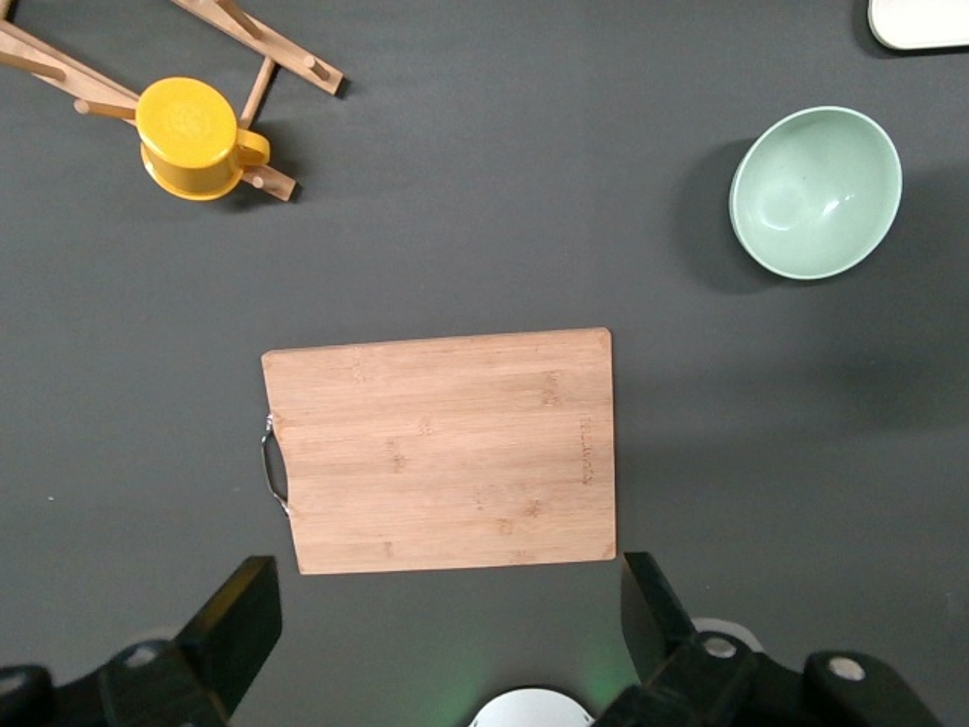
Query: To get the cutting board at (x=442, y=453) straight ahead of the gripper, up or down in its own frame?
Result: down
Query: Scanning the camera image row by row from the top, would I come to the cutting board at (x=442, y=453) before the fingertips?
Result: yes
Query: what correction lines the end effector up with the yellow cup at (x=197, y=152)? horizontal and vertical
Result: left: 0.202 m, up: 0.197 m
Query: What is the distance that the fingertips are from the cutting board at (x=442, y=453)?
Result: 0.412 m
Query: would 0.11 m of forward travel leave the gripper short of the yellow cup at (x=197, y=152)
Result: yes
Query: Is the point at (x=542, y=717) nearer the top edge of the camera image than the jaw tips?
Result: no
